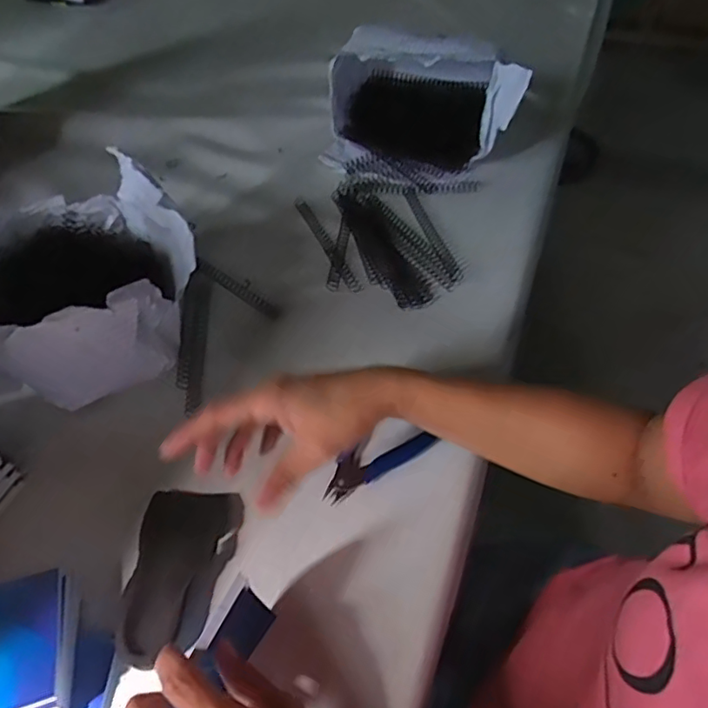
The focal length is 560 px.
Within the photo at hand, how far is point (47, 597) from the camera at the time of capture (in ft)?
1.235

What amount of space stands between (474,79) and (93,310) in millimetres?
536

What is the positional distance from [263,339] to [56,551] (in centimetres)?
24.1

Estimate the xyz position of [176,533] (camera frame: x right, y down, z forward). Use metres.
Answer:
(-0.128, 0.129, 0.404)

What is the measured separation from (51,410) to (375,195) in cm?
39.9

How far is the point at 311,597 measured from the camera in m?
0.396

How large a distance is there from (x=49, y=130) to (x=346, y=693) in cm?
75.6

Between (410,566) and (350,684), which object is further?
(410,566)

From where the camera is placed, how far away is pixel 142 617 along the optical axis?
37.8cm

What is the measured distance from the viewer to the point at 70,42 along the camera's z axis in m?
1.052

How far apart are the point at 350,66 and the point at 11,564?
0.602m

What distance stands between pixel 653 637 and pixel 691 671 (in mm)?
23

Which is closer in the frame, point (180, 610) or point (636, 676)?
point (636, 676)

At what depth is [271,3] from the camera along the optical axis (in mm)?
1292

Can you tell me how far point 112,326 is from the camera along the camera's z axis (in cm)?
45.5

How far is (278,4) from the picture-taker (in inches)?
50.54

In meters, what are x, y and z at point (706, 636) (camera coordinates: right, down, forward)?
(0.153, 0.122, 0.245)

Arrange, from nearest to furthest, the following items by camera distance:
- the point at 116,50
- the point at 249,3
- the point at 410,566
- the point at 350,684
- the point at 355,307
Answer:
the point at 350,684 < the point at 410,566 < the point at 355,307 < the point at 116,50 < the point at 249,3

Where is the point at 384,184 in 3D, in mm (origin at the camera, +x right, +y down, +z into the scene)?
(36, -196, 652)

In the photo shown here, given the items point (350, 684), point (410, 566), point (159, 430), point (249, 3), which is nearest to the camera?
point (350, 684)

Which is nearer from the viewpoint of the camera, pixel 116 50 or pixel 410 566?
pixel 410 566

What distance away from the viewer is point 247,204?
0.670 m

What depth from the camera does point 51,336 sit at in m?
0.437
